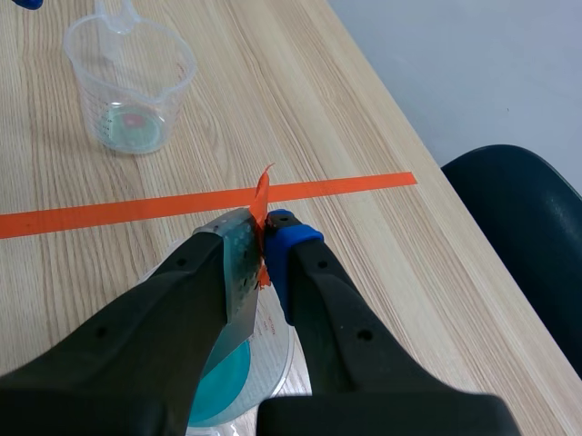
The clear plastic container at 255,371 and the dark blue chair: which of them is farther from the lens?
The dark blue chair

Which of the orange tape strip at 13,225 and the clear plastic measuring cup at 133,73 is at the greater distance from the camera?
The clear plastic measuring cup

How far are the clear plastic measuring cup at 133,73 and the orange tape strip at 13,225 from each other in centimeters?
17 cm

